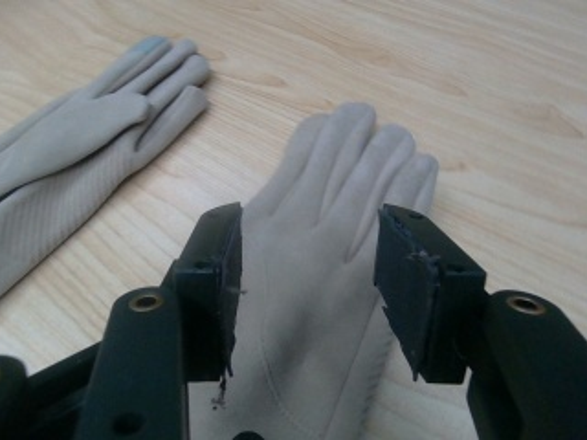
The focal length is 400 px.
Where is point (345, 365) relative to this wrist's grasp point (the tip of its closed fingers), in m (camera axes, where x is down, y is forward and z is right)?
(0.050, 0.042, 0.018)

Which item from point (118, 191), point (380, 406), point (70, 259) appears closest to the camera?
point (380, 406)

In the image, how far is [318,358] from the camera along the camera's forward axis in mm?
154

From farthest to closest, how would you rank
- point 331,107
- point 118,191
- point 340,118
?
point 331,107
point 340,118
point 118,191

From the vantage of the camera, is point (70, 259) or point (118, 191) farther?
point (118, 191)

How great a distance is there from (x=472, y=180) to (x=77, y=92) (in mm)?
222

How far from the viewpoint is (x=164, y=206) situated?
0.647 feet

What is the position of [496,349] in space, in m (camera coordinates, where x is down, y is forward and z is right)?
(0.020, 0.064, 0.032)

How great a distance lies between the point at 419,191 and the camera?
0.647 feet

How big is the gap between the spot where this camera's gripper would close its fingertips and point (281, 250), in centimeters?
6.7

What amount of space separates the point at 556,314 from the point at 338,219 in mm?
123

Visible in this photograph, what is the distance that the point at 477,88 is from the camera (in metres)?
0.26

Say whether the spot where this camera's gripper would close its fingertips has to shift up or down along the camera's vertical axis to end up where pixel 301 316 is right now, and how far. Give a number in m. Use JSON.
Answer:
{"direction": "down", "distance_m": 0.033}

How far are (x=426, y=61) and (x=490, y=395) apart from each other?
25.1 centimetres

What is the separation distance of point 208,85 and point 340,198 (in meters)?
0.12

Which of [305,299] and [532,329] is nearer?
[532,329]

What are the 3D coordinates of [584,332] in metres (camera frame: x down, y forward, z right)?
(0.046, 0.170, 0.119)

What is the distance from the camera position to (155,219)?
0.633ft

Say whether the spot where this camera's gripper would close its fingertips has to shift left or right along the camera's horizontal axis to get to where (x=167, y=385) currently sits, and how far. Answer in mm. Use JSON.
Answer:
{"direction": "left", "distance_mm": 19}

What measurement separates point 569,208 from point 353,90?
0.13 meters

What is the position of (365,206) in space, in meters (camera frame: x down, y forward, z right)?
(-0.007, 0.193, 0.034)

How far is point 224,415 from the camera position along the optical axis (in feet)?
0.44

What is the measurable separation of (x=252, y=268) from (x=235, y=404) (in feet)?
0.19

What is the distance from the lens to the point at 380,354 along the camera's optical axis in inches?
6.25

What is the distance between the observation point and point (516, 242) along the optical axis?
0.633 ft

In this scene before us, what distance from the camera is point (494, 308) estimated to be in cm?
6.9

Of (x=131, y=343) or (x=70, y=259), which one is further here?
(x=70, y=259)
